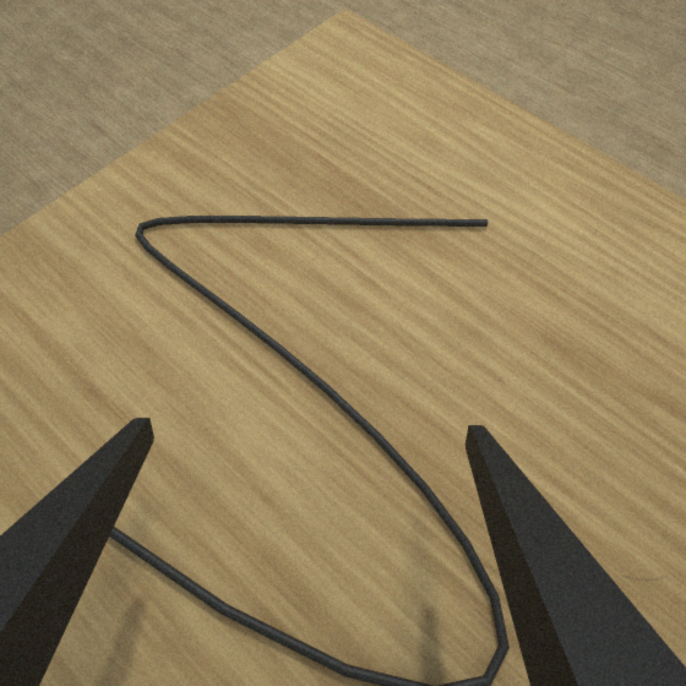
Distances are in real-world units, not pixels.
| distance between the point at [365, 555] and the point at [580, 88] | 170 cm |
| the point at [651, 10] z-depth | 165 cm |
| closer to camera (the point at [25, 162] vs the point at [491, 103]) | the point at [491, 103] |
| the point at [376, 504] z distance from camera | 20 cm |
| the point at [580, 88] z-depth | 146 cm |
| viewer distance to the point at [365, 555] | 19 cm |
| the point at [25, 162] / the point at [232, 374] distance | 141 cm |
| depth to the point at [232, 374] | 22 cm |
